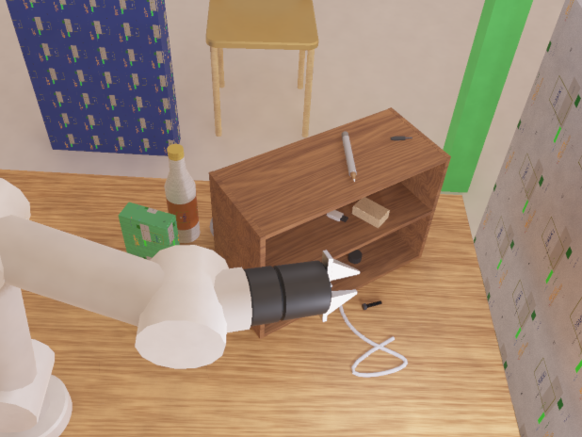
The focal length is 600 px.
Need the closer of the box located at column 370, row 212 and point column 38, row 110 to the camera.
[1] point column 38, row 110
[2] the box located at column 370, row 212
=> [2]
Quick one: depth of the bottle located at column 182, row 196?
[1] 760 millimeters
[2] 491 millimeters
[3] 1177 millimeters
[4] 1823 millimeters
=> [3]
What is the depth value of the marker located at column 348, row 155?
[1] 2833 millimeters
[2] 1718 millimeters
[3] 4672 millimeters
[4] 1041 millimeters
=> [4]
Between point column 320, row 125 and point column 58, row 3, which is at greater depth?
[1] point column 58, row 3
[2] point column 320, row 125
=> [2]
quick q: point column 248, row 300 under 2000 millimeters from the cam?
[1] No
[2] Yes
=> [2]
